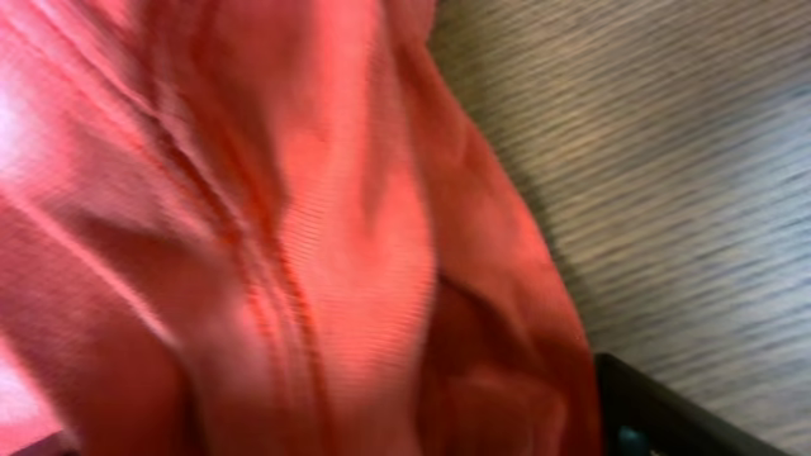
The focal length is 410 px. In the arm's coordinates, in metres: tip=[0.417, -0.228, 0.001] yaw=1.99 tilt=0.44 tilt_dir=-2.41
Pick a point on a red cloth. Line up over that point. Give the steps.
Red cloth: at (283, 293)
Spot straight below the gripper: (401, 374)
Gap right in the picture ≈ -0.022 m
Gap up in the picture ≈ 0.021 m
Picture right, in the arm's axes = (cos(yaw), sin(yaw)) = (cos(1.99), sin(1.99)) = (-0.407, 0.913)
Picture up, in the arm's axes = (-sin(yaw), cos(yaw)) = (-0.913, -0.407)
Move = gap right × picture right + gap up × picture up = -0.022 × (-0.407, 0.913) + 0.021 × (-0.913, -0.407) = (-0.010, -0.029) m
Goal = tip + move = (0.417, -0.228) + (-0.010, -0.029) = (0.407, -0.257) m
Length of the move = √((-0.010)² + (-0.029)²) = 0.031 m
Lined up before moving (within 0.02 m)? 0.031 ≥ 0.02, so no
